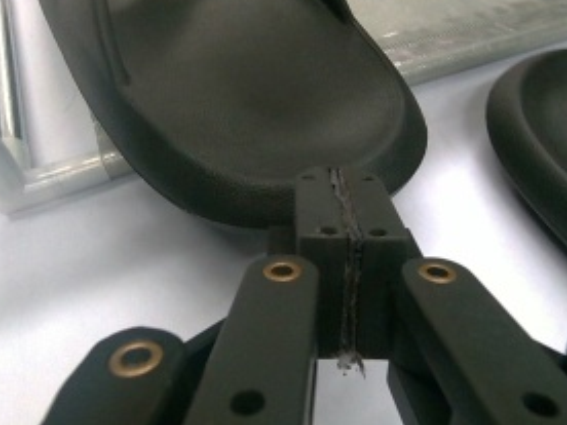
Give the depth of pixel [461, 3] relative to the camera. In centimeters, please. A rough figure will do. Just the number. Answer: 23
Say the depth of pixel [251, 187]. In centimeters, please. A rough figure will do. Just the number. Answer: 11
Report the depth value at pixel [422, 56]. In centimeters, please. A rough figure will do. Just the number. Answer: 19
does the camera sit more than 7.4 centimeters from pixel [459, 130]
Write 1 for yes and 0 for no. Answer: 1
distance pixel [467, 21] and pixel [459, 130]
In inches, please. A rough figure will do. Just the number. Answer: 3
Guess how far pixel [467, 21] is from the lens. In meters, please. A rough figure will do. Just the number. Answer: 0.21
